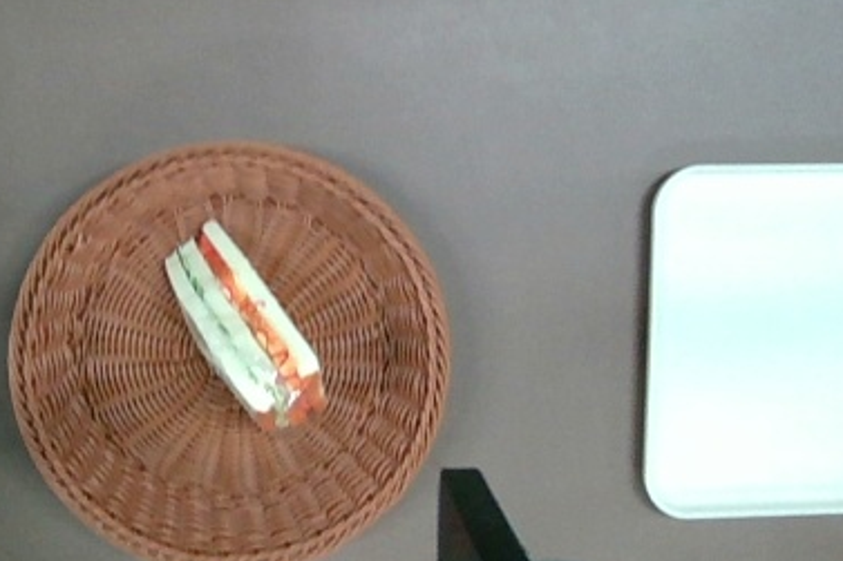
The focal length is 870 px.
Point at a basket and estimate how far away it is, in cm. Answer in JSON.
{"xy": [95, 414], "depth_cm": 61.3}
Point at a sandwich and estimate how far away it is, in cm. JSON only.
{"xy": [242, 325], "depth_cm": 53.6}
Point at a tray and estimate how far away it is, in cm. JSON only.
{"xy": [830, 334], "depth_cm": 64.6}
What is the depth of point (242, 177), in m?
0.587
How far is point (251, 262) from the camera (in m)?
0.611
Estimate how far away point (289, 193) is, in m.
0.595
